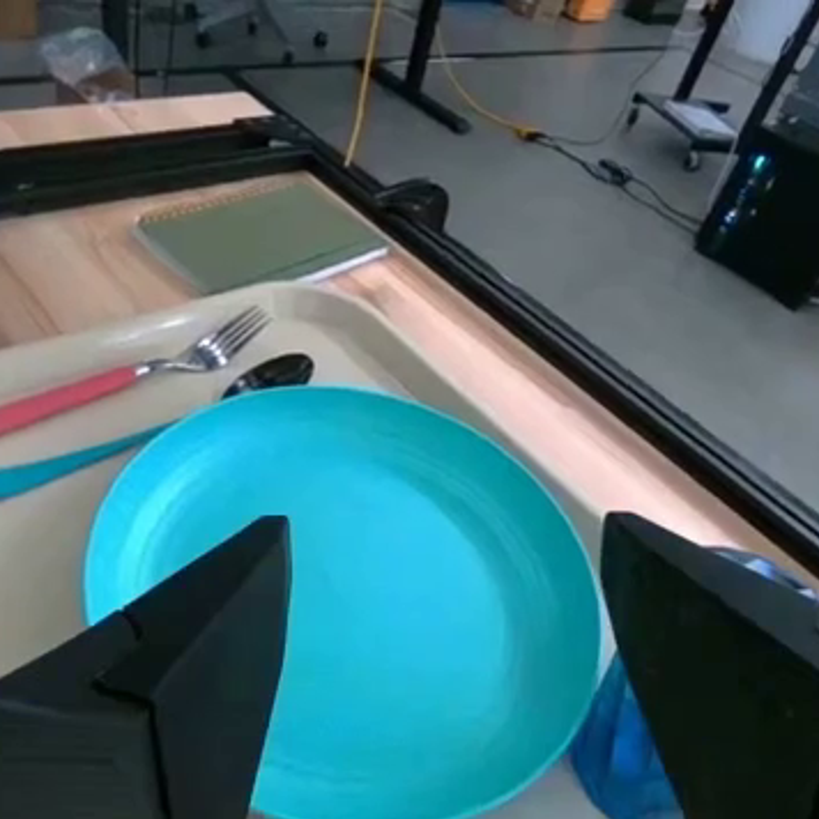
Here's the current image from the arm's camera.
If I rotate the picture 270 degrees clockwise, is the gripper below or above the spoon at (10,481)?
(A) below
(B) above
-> B
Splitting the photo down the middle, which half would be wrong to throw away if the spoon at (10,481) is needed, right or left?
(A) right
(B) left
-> B
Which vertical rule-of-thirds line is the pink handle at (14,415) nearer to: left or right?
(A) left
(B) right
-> A
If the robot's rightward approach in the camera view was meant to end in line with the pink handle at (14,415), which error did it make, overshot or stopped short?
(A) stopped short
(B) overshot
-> B
